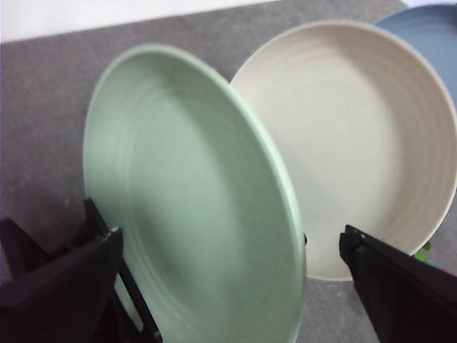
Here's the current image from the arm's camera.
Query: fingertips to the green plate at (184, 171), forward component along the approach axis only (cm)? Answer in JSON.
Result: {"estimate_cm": 8}
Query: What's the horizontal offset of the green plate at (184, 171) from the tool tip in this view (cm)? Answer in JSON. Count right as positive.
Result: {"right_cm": -3}
